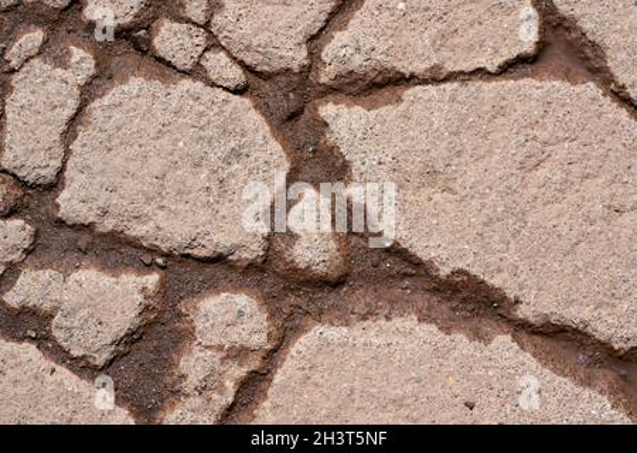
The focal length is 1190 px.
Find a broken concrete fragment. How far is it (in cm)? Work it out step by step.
Location: (421, 381)
Opposite edges: (276, 373), (627, 418)
Size in the image = sqrt((627 - 276)^2 + (418 - 373)^2) = 354 px
Real size ≈ 32.0 cm
Distance from the camera = focal length * real size / size in the image = 1190 * 32.0 / 354 = 107.6 cm
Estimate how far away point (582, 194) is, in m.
1.086
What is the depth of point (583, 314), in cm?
107.6
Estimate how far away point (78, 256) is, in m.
1.109
